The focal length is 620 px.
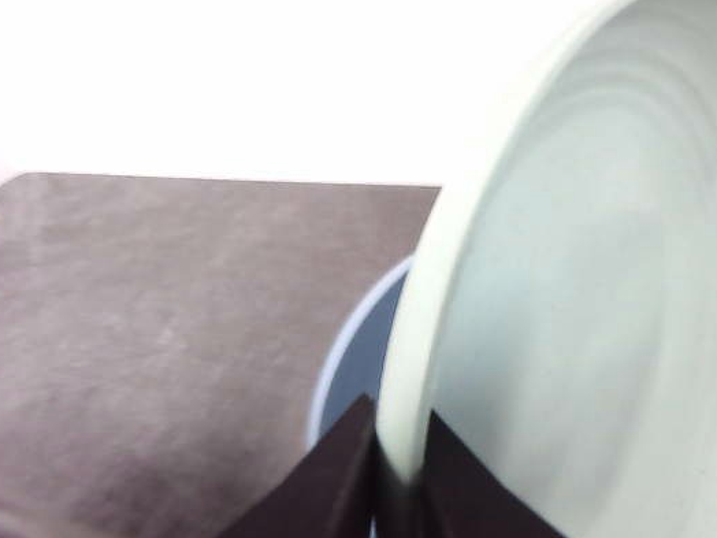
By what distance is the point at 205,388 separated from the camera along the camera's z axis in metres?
0.56

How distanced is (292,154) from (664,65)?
547 mm

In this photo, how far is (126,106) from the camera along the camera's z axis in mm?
698

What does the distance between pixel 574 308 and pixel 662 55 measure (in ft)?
0.20

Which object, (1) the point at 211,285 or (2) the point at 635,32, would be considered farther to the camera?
(1) the point at 211,285

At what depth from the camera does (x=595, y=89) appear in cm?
13.0

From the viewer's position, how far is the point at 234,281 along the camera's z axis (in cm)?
62.5

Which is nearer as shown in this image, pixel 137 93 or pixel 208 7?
pixel 208 7

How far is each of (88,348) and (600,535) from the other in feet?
1.88

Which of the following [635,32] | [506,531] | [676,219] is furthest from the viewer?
[676,219]

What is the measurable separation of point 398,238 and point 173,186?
1.049 feet

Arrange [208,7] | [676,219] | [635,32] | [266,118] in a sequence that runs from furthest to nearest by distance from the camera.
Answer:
[266,118], [208,7], [676,219], [635,32]

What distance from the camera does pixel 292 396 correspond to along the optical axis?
1.711 feet

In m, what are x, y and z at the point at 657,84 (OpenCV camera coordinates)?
(0.068, -0.042, 0.139)

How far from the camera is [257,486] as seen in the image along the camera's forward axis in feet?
1.59

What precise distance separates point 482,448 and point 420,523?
5.3cm

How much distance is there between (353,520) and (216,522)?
43.7 cm

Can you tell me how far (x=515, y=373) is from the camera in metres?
0.15

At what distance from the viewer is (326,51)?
0.53 metres

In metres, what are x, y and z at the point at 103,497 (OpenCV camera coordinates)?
(-0.211, 0.190, 0.529)

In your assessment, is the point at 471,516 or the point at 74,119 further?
the point at 74,119

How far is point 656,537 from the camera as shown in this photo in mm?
197

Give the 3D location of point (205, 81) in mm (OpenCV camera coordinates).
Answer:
(-149, -184, 616)
